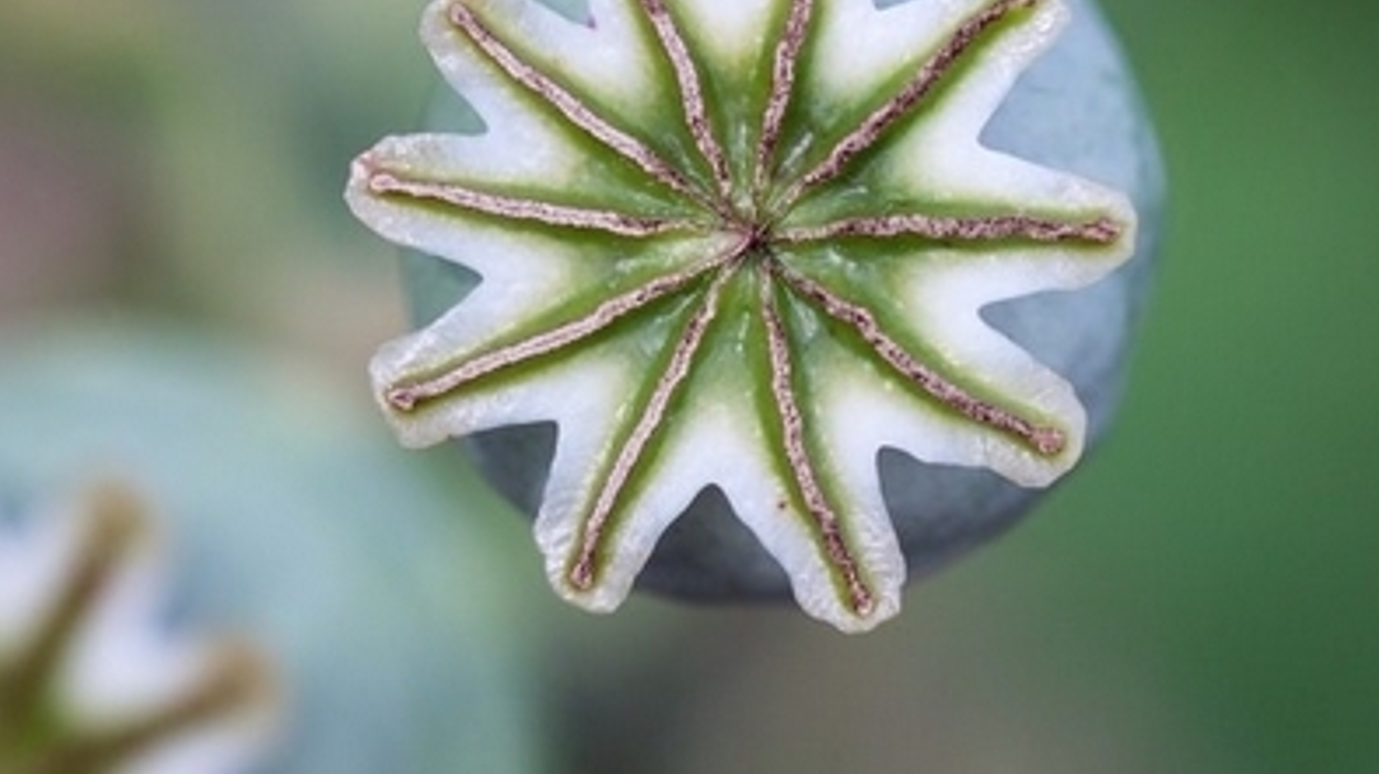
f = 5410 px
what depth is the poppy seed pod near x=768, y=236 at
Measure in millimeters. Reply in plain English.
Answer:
The poppy seed pod near x=768, y=236 sits 220 millimetres from the camera.
